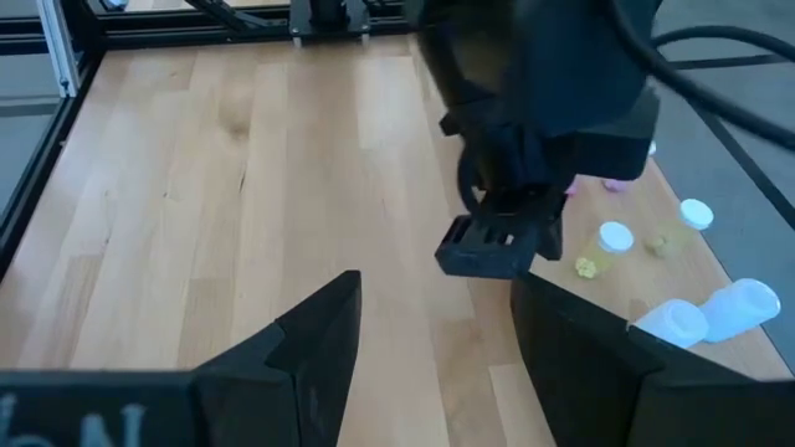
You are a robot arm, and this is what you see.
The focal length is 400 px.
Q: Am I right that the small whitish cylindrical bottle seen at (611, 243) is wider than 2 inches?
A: no
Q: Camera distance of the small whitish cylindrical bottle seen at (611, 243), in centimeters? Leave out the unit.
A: 32.2
